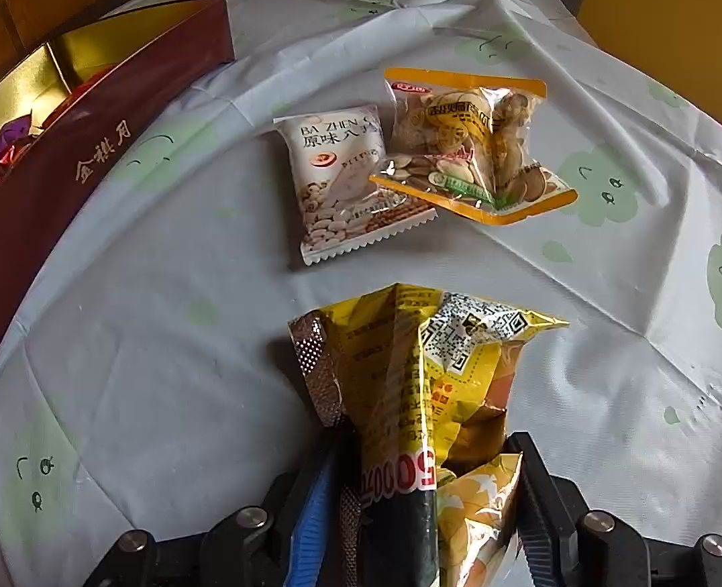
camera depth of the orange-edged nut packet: 15.2 cm
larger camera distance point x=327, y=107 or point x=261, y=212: Point x=327, y=107
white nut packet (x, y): x=343, y=183
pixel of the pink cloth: No pink cloth visible
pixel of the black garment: Not in this picture
